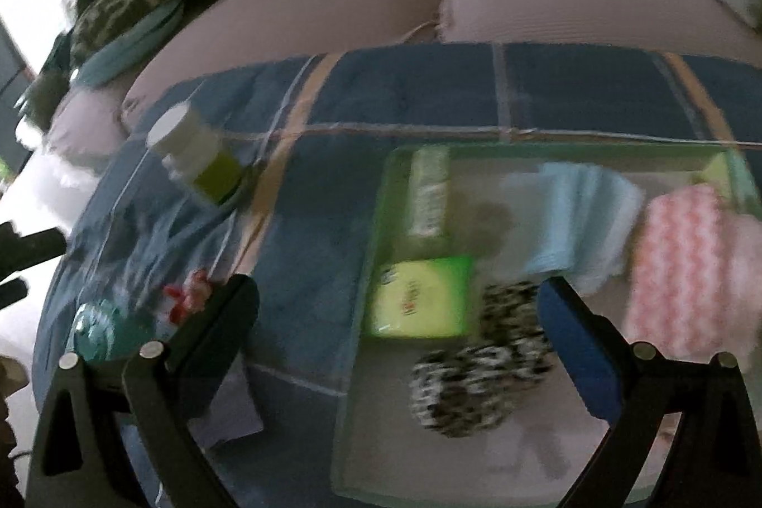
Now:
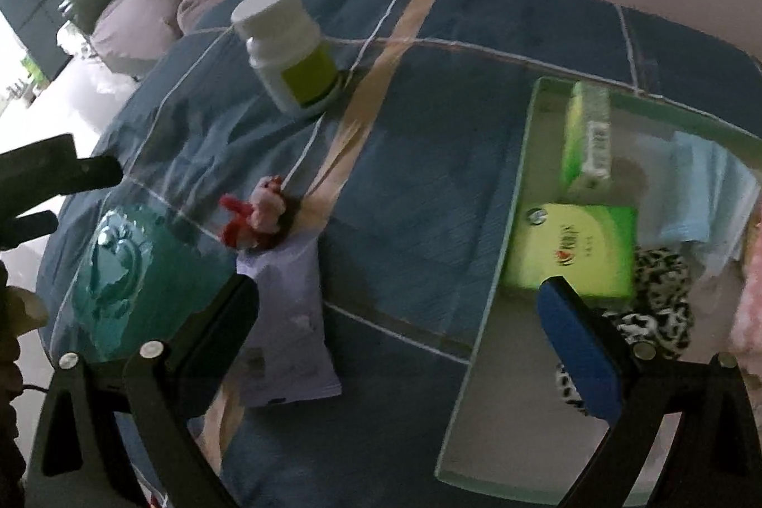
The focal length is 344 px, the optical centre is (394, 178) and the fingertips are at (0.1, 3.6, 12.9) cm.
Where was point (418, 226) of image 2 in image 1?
[311, 293]
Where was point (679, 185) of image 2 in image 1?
[544, 217]
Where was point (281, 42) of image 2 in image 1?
[186, 156]
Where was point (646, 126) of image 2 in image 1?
[511, 166]
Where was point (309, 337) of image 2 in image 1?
[237, 390]
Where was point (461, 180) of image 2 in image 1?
[342, 250]
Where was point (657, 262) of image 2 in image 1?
[508, 297]
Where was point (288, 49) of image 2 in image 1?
[193, 161]
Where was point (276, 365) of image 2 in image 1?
[218, 414]
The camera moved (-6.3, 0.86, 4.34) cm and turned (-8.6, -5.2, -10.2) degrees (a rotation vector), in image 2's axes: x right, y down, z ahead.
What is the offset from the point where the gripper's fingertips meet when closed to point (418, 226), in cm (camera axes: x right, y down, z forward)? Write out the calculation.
In image 1: (311, 293)
Lens distortion: too large to triangulate
Estimated depth ≈ 19.8 cm
Right of the camera = (x − centre x) × depth ÷ focal length = (418 − 394) × 19.8 ÷ 344 = 1.4 cm
Down from the camera = (y − centre y) × depth ÷ focal length = (226 − 178) × 19.8 ÷ 344 = 2.8 cm
Offset = (right, down, depth) − fingertips = (1.4, 2.8, 19.8) − (0.1, 3.6, 12.9) = (1.3, -0.8, 6.9) cm
Is that point where the fingertips would close? no
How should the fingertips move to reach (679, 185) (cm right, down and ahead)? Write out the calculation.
In image 1: (544, 217)
Lens distortion: too large to triangulate
Estimated depth ≈ 15.6 cm
Right of the camera ≈ 17.3 cm
Down from the camera ≈ 0.4 cm
Offset = (right, down, depth) − fingertips = (17.3, 0.4, 15.6) − (0.1, 3.6, 12.9) = (17.2, -3.2, 2.7) cm
Is that point where the fingertips would close? no
